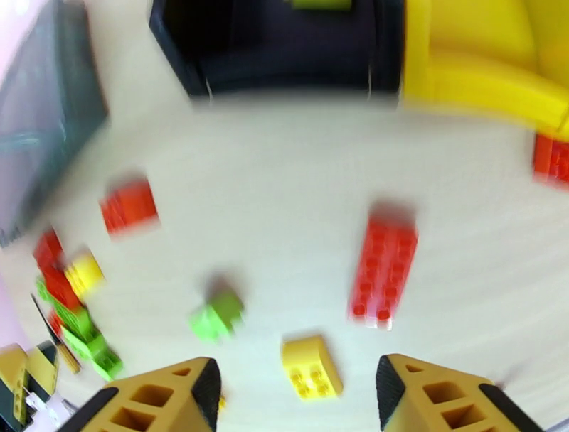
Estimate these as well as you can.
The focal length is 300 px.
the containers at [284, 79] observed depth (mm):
142
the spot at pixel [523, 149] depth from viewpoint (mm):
145
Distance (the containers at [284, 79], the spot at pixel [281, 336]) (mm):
182
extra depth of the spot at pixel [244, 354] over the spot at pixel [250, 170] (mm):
42
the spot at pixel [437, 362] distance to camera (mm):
196
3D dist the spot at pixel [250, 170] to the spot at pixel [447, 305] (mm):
166
